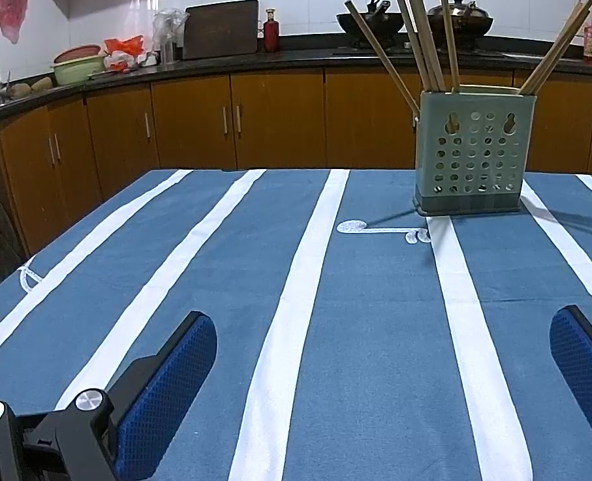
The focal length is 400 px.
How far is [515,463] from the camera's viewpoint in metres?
0.165

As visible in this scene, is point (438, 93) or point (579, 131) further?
point (579, 131)

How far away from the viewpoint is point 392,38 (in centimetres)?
154.0

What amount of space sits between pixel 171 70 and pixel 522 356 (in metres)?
1.649

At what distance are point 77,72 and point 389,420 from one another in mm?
2260

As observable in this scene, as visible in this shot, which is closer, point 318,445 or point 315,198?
point 318,445

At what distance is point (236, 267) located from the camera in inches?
14.72

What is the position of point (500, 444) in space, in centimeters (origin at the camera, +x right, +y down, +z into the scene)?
(10.3, 11.5, 17.8)

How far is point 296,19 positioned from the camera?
1.842 metres

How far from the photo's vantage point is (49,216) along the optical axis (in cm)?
146.5

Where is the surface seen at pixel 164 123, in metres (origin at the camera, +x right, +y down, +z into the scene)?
(-0.582, -0.479, 1.618)

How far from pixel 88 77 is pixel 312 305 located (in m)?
2.091

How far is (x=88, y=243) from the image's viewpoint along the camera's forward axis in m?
0.432

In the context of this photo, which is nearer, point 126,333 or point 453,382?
point 453,382

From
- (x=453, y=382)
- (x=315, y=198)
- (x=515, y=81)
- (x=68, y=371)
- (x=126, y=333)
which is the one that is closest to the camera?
(x=453, y=382)

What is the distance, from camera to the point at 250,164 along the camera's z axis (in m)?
1.652

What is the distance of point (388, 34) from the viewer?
1524mm

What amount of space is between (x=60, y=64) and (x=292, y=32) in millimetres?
1319

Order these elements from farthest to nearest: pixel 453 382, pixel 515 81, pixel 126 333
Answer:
pixel 515 81, pixel 126 333, pixel 453 382

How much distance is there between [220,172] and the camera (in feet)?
2.051

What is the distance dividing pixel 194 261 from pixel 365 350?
0.657 feet

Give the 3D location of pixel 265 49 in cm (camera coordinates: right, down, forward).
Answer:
(-19.1, -96.3, 191.2)

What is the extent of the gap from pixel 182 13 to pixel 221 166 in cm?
93.3
